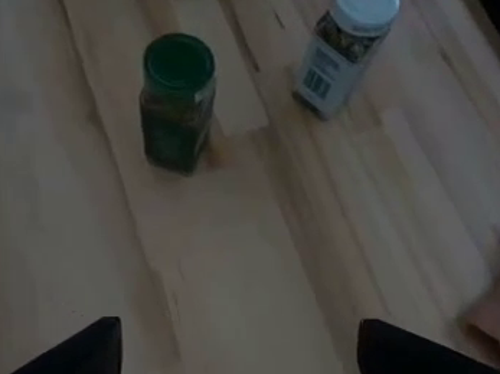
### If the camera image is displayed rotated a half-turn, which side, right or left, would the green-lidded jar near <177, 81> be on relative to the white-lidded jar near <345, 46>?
right

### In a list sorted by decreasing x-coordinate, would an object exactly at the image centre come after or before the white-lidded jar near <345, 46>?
after

